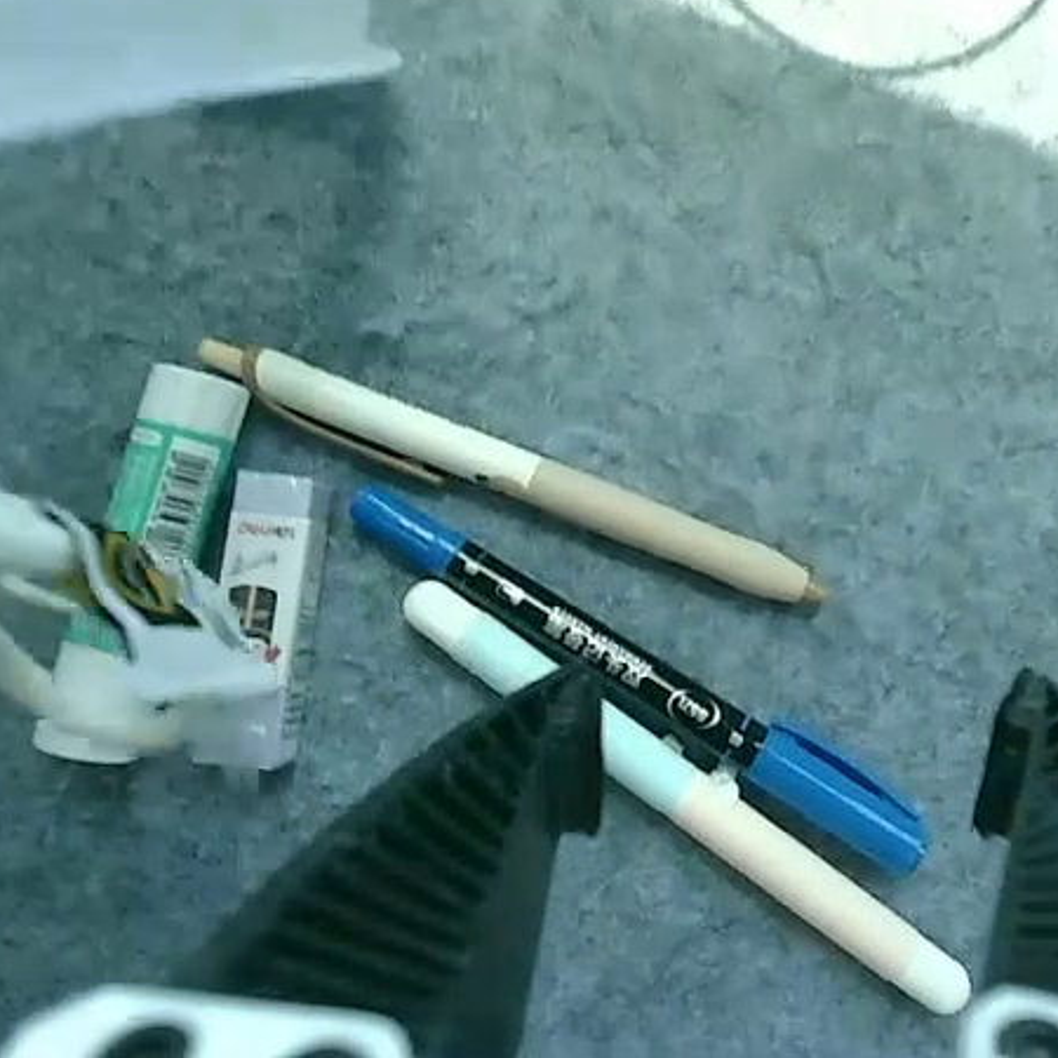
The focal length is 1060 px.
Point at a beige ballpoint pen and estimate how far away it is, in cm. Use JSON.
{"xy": [337, 410], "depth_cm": 22.3}
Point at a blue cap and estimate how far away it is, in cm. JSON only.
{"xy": [798, 769], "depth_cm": 21.4}
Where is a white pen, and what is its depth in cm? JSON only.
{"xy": [704, 805], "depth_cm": 21.5}
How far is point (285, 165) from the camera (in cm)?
23.9
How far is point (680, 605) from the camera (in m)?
0.228
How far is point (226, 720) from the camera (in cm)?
20.7
